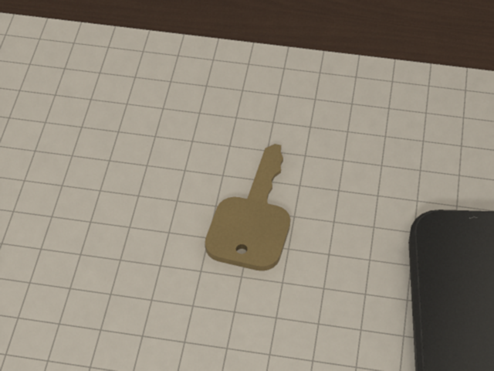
The straight-line distance between the surface at (419,264) and the key at (251,222) is 6 cm.
The key at (251,222) sits 41 cm from the camera.
Looking through the camera, the surface at (174,334) is about 39 cm away.
The camera sees the surface at (442,219) at a depth of 41 cm.
In the real scene, the surface at (282,148) and the surface at (174,334) are separated by 9 cm, point to point.
In the real scene, the surface at (439,364) and the surface at (493,294) are separated by 3 cm, point to point.
